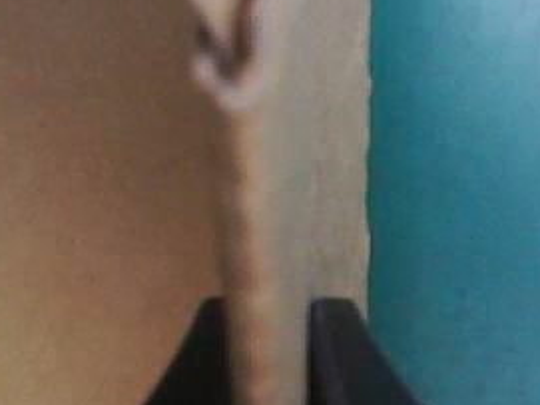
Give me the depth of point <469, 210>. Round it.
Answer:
22 centimeters
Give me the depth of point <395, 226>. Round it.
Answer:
22 centimeters
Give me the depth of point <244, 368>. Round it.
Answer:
9 centimeters
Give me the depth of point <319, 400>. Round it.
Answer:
10 centimeters
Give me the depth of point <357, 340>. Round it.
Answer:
11 centimeters
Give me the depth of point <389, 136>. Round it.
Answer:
22 centimeters
